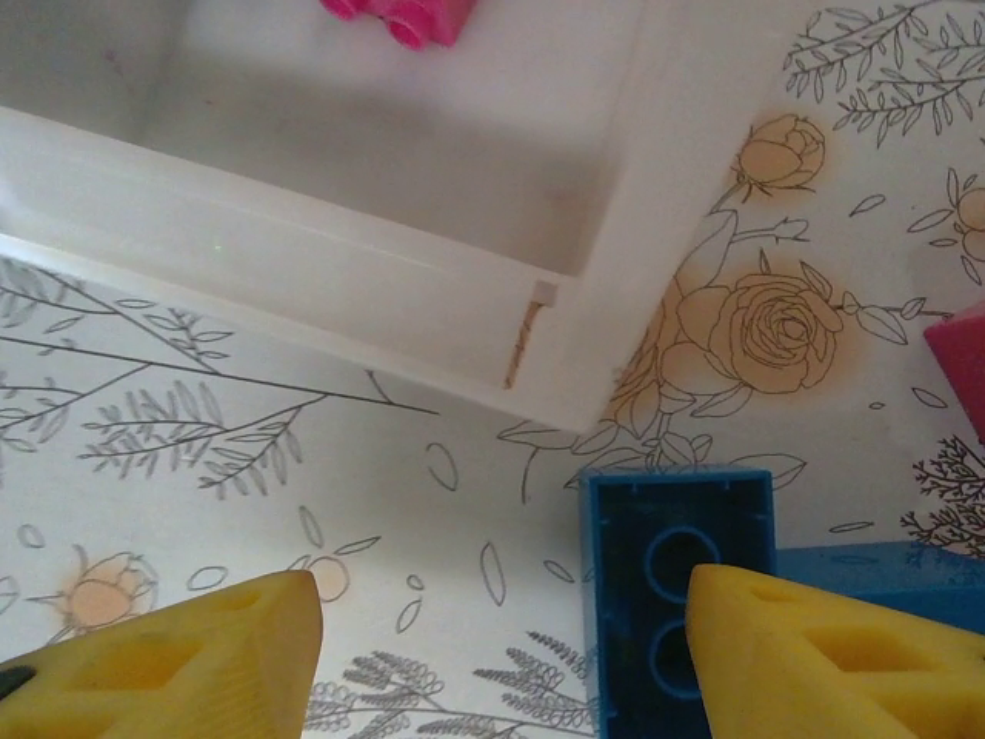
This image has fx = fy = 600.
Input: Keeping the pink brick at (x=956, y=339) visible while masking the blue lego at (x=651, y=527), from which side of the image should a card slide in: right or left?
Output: left
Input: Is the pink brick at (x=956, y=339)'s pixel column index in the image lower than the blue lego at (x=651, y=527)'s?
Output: no
